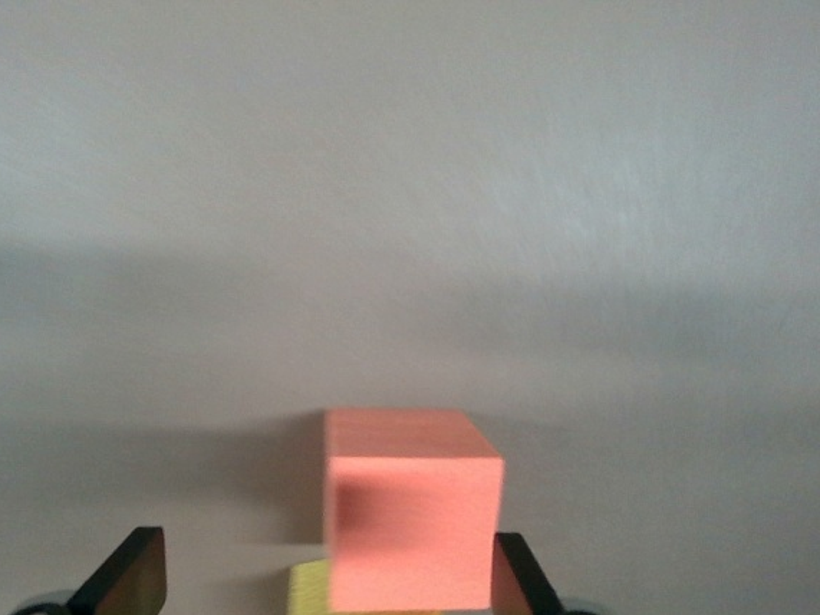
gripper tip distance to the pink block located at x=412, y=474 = 4 centimeters
